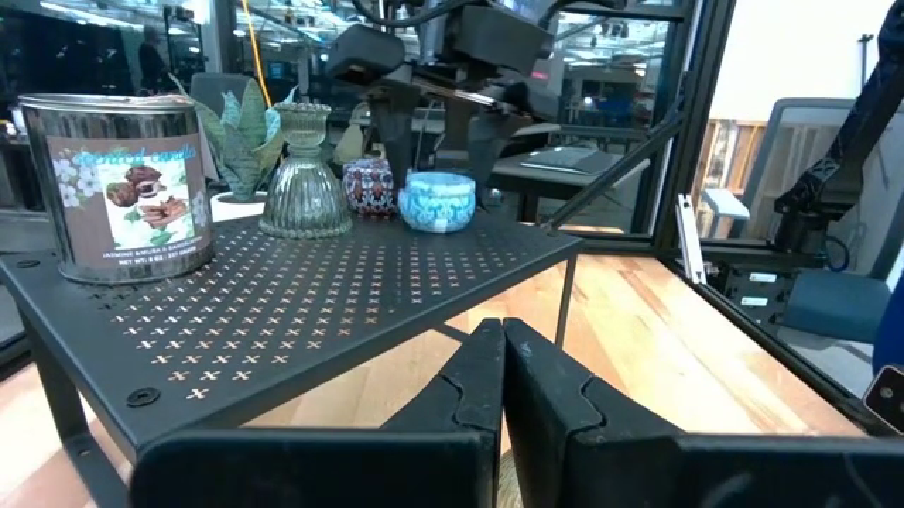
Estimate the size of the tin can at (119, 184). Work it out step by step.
Physical size ≈ 9.3 cm
Endpoints: (107, 96), (133, 282)
Apparent size = √((133 − 107)² + (282 − 96)²) = 188 px
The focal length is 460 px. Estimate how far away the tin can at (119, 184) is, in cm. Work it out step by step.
Depth = focal length × physical size ÷ apparent size = 460 × 9.3 ÷ 188 = 22.8 cm
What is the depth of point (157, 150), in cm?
22.8
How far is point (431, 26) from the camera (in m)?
0.343
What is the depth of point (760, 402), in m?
0.409
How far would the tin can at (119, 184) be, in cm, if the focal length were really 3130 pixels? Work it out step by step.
Depth = focal length × physical size ÷ apparent size = 3130 × 9.3 ÷ 188 = 154.8 cm
